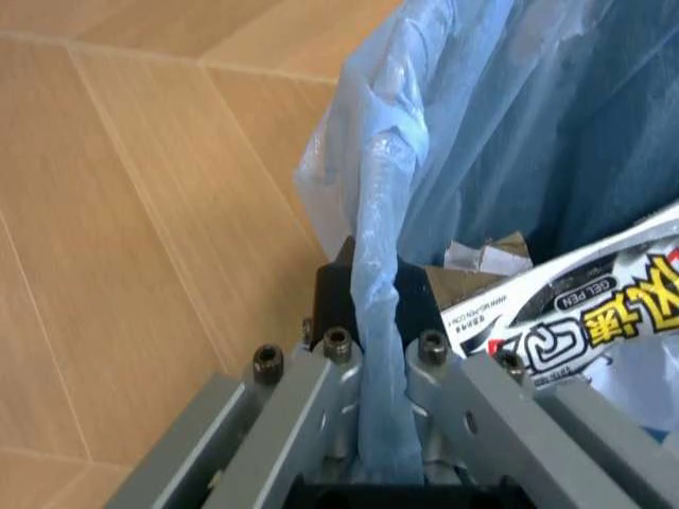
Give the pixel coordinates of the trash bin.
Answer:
[509,139]

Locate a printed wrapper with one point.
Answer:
(573,318)

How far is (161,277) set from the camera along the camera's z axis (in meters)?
0.41

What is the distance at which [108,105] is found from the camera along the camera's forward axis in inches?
19.35

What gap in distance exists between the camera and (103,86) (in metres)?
0.50

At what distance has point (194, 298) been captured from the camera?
41.1cm

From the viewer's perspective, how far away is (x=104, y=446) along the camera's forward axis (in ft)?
1.20
